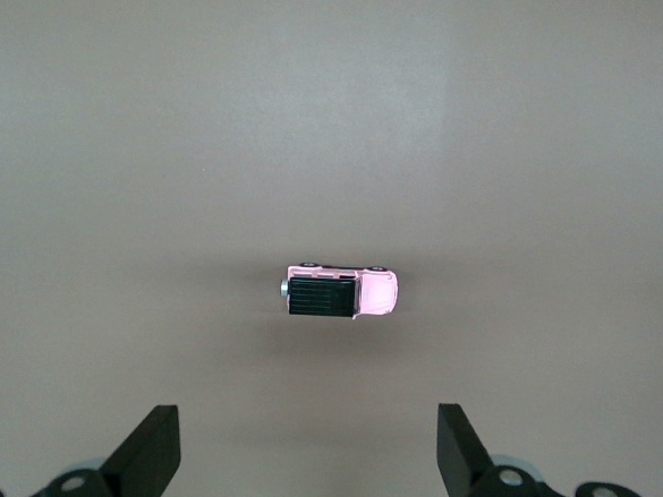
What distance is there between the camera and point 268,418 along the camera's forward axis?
21.75 inches

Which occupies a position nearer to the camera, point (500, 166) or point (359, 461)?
point (500, 166)

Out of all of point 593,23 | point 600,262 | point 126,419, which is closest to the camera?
point 593,23

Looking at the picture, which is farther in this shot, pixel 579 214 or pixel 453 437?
pixel 579 214

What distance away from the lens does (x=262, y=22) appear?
47.2 centimetres

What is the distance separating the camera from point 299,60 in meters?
0.478

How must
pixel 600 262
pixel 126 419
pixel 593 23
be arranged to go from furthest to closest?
pixel 126 419
pixel 600 262
pixel 593 23

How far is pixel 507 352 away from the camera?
1.748ft

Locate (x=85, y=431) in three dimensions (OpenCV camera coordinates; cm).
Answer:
(-31.4, 23.4, 56.0)

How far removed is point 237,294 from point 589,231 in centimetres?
42.1

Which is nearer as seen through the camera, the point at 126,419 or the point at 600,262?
the point at 600,262

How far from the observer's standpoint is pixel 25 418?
1.829 ft

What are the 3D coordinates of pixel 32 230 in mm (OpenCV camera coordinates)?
(-352, -21, 516)

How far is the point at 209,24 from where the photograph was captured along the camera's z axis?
0.473m

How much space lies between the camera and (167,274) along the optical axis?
1.714 feet

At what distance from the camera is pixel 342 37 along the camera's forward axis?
474 millimetres

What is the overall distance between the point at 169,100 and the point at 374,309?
326 millimetres

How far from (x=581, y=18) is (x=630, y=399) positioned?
1.495 feet

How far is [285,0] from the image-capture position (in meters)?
0.468

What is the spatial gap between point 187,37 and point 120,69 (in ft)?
0.271

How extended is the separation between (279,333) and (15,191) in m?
0.348

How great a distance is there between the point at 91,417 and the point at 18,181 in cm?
30.1

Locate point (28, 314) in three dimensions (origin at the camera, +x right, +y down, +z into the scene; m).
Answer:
(-0.368, 0.080, 0.534)
